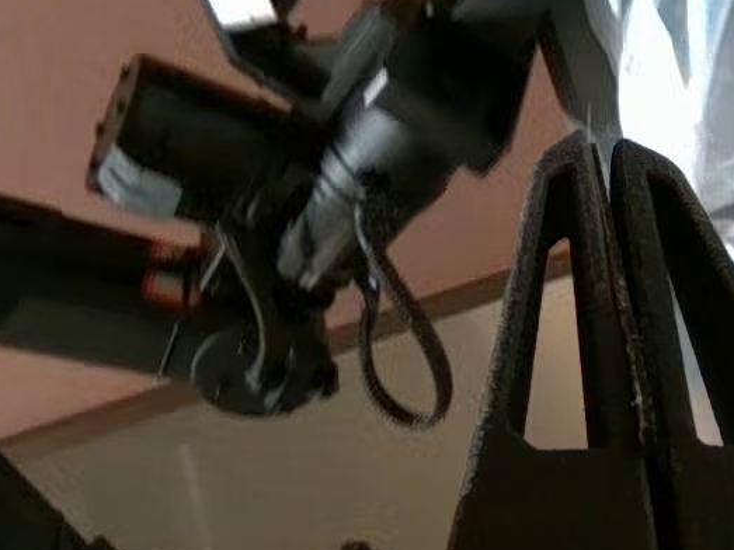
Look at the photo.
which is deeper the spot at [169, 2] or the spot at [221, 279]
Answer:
the spot at [169, 2]
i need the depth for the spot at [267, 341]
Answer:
14.4 inches
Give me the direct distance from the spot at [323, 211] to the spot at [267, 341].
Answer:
2.4 inches
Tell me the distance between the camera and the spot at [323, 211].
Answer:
13.4 inches
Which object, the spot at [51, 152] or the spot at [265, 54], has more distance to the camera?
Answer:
the spot at [51, 152]
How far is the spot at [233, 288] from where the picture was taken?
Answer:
14.5 inches
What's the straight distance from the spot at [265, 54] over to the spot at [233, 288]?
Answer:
3.9 inches
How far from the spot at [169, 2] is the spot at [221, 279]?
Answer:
11.7 inches
